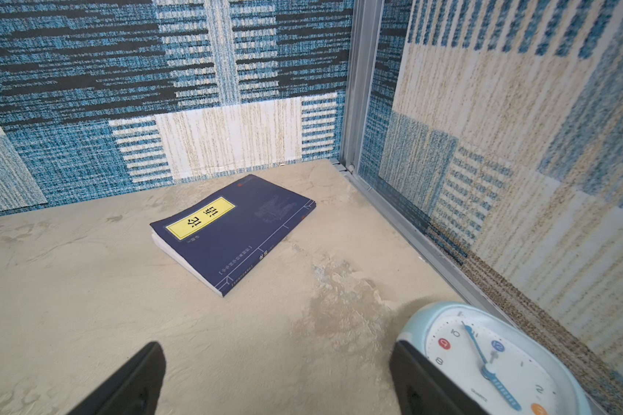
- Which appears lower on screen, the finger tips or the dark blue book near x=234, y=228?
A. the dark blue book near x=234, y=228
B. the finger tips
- B.
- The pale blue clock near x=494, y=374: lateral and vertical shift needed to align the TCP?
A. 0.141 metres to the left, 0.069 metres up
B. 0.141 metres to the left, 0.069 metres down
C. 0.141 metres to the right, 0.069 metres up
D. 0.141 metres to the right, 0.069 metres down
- D.
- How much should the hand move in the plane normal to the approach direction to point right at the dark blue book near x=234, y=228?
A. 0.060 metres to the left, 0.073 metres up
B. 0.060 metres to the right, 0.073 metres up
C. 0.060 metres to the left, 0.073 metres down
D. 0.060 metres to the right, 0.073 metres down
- C.
